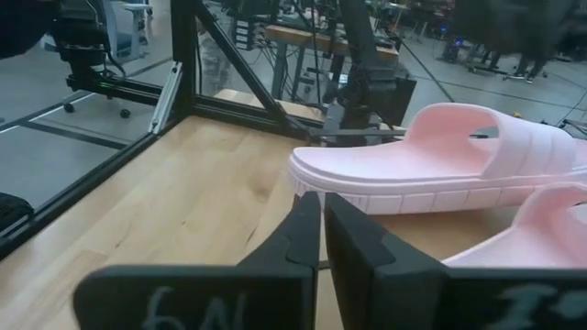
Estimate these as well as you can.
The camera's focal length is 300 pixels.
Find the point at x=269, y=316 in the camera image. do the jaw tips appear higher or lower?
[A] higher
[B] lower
A
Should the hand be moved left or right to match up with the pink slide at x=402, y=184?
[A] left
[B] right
B
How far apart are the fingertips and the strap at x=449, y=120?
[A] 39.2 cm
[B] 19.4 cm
B
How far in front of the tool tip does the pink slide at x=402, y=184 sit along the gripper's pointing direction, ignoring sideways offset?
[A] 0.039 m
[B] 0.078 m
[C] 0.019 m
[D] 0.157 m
B
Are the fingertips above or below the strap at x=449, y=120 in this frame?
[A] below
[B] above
A
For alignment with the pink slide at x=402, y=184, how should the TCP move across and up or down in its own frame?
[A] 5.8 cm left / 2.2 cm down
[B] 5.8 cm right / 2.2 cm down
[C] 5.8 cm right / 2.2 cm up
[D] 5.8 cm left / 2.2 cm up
B
